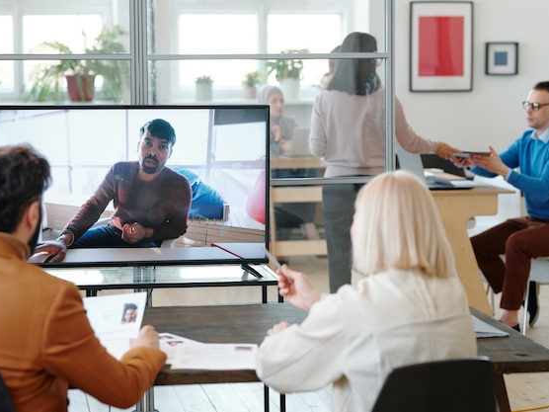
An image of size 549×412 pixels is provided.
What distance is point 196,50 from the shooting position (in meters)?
3.39

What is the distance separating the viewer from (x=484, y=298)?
15.5ft

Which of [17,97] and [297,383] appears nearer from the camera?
[297,383]

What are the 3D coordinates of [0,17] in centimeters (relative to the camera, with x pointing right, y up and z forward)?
(-98, 67, 321)

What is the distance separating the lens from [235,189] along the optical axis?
2.86 metres

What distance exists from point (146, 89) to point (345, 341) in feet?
5.67

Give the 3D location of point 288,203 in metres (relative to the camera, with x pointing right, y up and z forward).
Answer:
(0.06, 0.01, 3.73)

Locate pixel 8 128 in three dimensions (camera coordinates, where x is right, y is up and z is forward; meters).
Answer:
(-0.83, 0.24, 2.81)

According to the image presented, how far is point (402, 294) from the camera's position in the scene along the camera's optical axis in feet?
5.50

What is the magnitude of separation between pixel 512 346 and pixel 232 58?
174cm

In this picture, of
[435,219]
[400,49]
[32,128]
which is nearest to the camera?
[435,219]

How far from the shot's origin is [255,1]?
3.36 meters

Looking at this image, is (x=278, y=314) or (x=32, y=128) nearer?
(x=278, y=314)

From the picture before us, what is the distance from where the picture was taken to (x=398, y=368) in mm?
1555

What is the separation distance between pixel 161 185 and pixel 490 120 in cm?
547

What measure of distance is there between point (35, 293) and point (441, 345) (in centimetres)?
75

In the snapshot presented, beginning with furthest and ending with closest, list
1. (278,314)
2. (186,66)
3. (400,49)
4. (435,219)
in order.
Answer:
1. (400,49)
2. (186,66)
3. (278,314)
4. (435,219)

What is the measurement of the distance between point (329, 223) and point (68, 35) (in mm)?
1227

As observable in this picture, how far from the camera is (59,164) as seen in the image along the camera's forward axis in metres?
2.83

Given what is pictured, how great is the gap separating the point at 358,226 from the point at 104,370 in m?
0.54

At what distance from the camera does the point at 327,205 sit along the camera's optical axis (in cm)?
351

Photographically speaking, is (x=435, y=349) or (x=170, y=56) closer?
(x=435, y=349)

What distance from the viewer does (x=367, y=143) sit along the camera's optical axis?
133 inches
